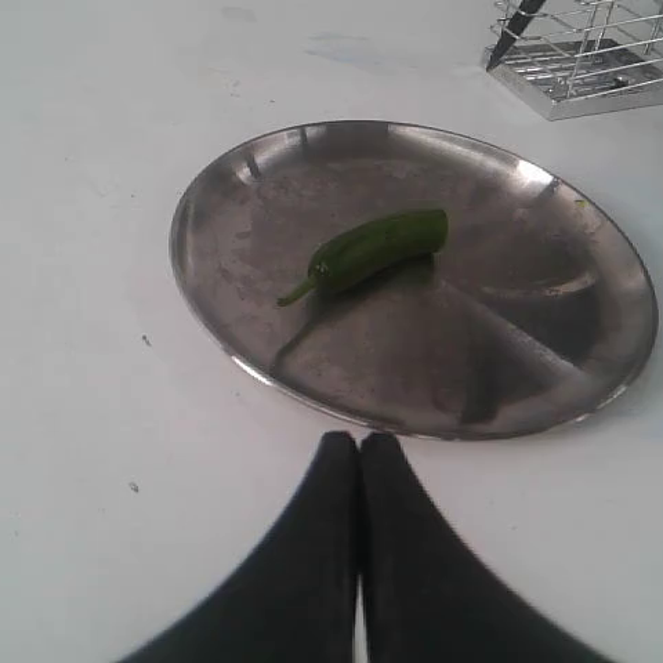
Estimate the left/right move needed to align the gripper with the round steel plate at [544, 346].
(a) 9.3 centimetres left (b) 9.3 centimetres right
(b) 9.3 centimetres right
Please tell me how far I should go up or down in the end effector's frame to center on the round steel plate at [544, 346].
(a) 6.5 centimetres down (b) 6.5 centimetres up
(a) 6.5 centimetres down
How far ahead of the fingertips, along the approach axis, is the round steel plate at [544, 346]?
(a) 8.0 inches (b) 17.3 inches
(a) 8.0 inches
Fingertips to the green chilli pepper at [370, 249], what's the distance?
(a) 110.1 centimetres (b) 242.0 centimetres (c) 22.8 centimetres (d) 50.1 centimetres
(c) 22.8 centimetres
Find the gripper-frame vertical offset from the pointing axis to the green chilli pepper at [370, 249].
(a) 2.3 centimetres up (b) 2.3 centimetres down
(b) 2.3 centimetres down
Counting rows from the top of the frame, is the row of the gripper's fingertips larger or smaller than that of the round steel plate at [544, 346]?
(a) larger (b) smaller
(a) larger
